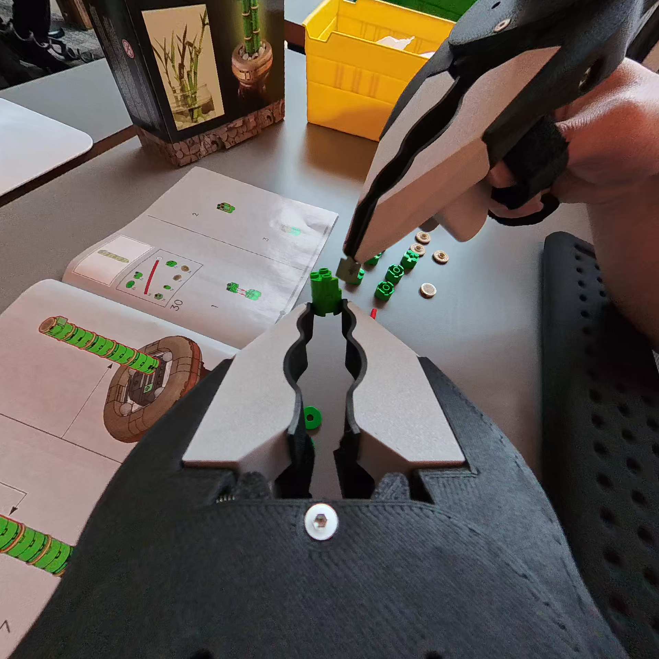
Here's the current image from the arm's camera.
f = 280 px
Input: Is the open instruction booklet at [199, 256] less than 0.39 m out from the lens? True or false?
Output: True.
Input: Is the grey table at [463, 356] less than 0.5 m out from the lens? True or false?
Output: True.
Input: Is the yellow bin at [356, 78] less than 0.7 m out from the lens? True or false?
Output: True.
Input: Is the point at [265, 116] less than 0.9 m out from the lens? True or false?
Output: True.
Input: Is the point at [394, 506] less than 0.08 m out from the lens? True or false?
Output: True.
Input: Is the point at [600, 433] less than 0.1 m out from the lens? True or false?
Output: False.
